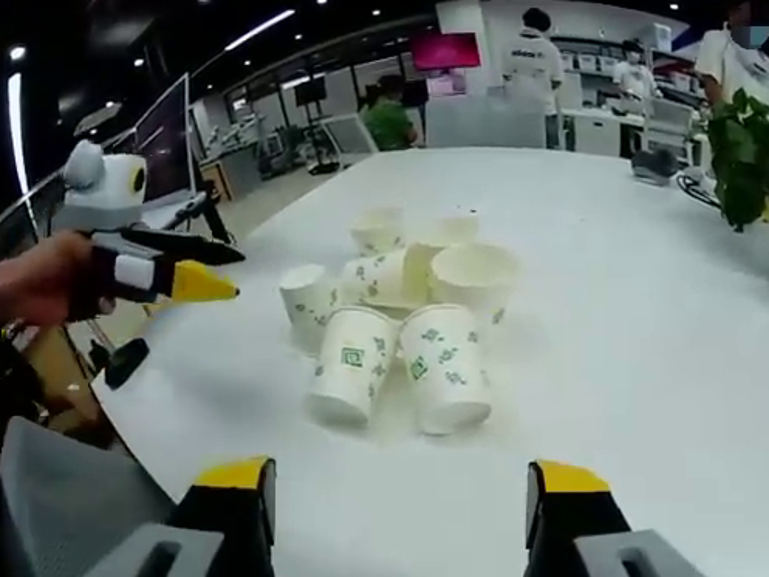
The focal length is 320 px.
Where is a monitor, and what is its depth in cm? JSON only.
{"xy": [451, 48], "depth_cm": 215.6}
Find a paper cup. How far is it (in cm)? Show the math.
Pixel: (440, 334)
Edges: (433, 305), (461, 427)
Apparent span = sqrt((461 - 433)^2 + (427 - 305)^2) = 125 px
Physical span: about 9.8 cm
Depth = focal length * physical span / apparent span = 320 * 9.8 / 125 = 25.1 cm
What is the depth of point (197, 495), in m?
0.068
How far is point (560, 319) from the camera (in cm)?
32.0
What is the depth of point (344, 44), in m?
3.987
